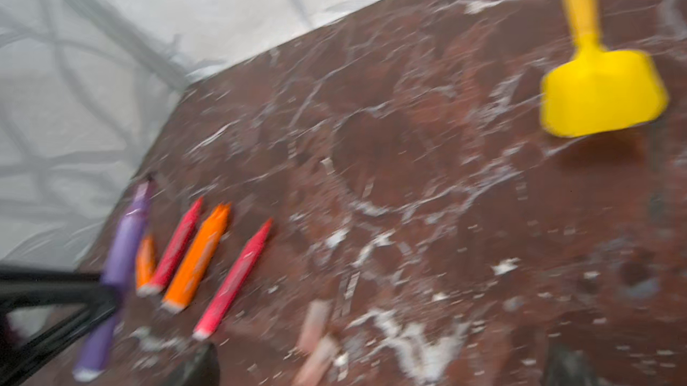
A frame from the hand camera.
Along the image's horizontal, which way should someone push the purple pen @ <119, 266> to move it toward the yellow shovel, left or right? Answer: right
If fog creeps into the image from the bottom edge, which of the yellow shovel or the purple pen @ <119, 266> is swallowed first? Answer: the purple pen
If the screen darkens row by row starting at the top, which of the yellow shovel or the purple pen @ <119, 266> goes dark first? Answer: the yellow shovel
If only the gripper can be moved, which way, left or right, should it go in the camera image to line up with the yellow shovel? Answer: right
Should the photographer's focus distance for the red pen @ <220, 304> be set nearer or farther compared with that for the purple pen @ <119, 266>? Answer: farther
